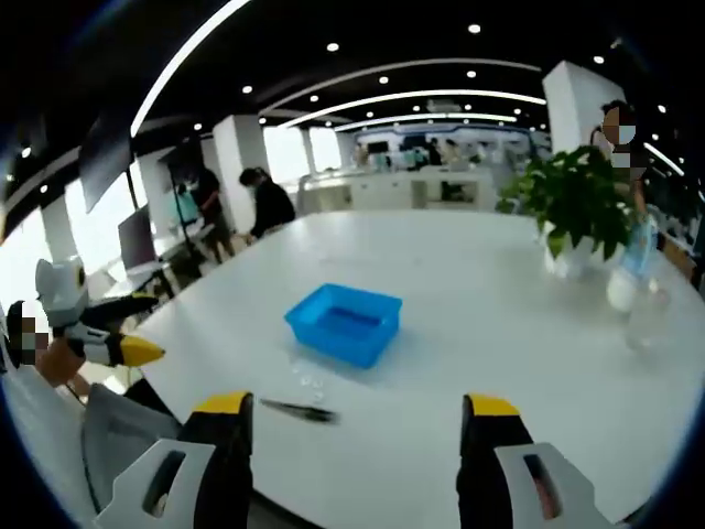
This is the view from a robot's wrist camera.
Input: depth check: pixel [245, 174] beyond the container at [344, 320]? Answer yes or no.
Output: yes
Input: what is distance of pixel [372, 129] to the camera
No need to be exact. Tell me briefly.
Output: 431 cm, roughly.
Input: Say the depth of pixel [285, 288]. No need to be exact. Tell me briefly.
Output: Around 58 cm.
